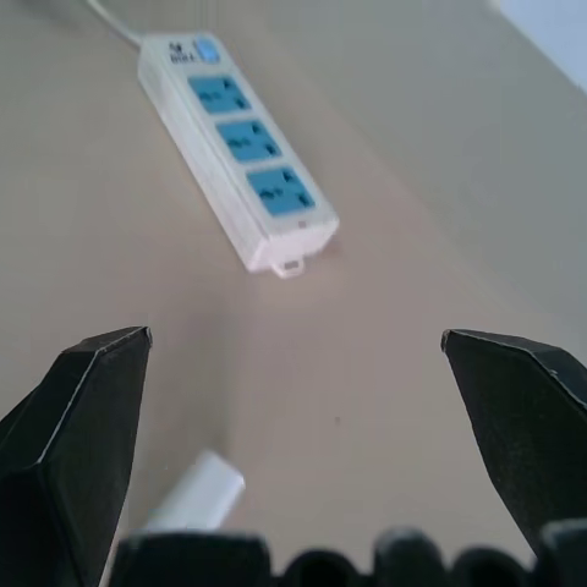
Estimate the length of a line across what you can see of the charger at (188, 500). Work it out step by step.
True span ≈ 2.6 cm
Endpoints: (172, 488), (219, 525)
Apparent span = √((219 − 172)² + (525 − 488)²) = 60 px
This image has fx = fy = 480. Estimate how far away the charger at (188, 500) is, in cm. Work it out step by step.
Depth = focal length × true span ÷ apparent span = 480 × 2.6 ÷ 60 = 20.8 cm
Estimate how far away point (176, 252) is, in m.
0.28
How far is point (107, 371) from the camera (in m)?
0.08
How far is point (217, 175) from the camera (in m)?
0.28
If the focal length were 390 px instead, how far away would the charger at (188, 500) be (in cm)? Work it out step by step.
Depth = focal length × true span ÷ apparent span = 390 × 2.6 ÷ 60 = 16.9 cm
